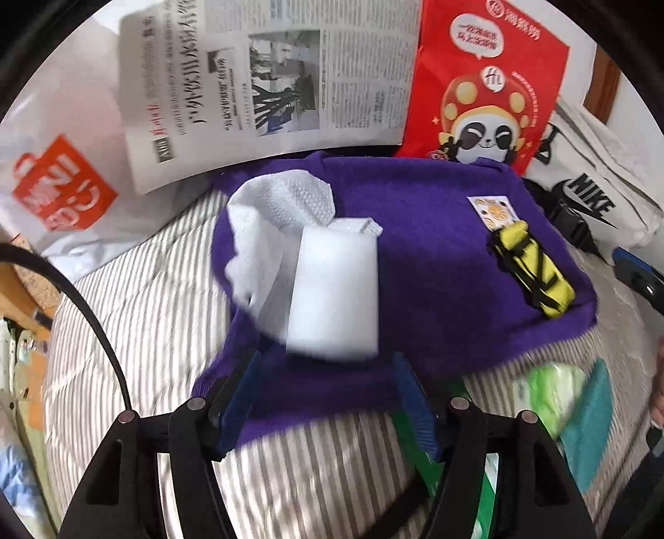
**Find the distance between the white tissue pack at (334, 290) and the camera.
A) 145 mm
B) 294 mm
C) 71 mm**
A) 145 mm

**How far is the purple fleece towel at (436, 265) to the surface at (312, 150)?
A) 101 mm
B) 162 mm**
B) 162 mm

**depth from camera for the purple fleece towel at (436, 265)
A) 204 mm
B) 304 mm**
A) 204 mm

